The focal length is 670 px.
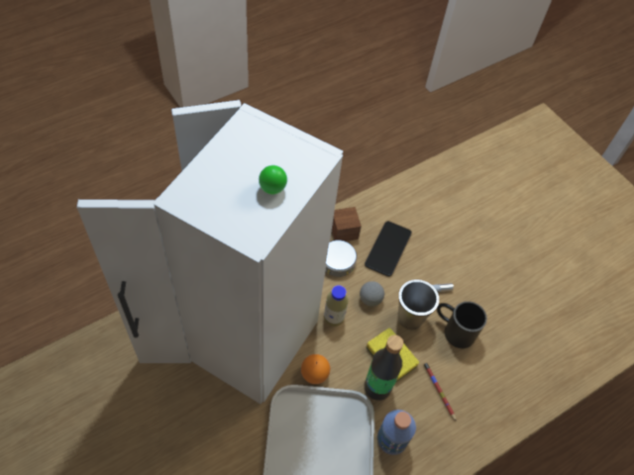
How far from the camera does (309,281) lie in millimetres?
1255

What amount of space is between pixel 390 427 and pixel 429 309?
30.7 cm

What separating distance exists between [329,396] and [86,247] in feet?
4.396

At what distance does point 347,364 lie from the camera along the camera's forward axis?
1475 millimetres

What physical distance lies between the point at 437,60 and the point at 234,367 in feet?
6.217

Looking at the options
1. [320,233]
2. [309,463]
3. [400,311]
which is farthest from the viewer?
[400,311]

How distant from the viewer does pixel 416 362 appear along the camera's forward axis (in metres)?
1.462

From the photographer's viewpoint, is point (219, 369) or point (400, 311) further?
point (400, 311)

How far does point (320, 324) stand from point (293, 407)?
20.3 cm

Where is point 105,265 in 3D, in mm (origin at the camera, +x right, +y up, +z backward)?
(-347, -46, -1095)

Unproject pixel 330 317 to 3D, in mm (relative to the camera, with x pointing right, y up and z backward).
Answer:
(29, -176, -1490)

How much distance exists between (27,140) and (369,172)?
137.5 centimetres

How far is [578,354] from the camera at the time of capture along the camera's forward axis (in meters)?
1.525

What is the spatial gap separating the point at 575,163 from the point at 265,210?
1157 mm

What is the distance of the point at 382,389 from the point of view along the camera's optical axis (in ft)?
4.526

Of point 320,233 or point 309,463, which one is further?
point 309,463

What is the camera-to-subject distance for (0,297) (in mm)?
2284

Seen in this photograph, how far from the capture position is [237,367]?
4.320 feet

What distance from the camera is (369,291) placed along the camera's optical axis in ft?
4.974

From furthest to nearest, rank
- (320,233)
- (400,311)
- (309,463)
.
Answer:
(400,311)
(309,463)
(320,233)

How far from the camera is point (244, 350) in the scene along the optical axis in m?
1.223

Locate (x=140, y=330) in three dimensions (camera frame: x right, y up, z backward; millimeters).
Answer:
(-345, -181, -1303)
